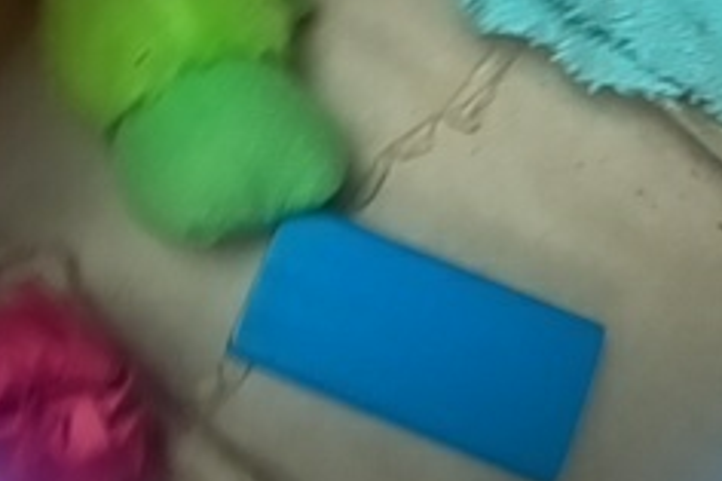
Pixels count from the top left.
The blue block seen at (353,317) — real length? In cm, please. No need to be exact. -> Roughly 6 cm
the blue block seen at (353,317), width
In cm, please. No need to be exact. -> Roughly 3 cm
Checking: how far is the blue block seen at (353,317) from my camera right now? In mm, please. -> Roughly 178 mm
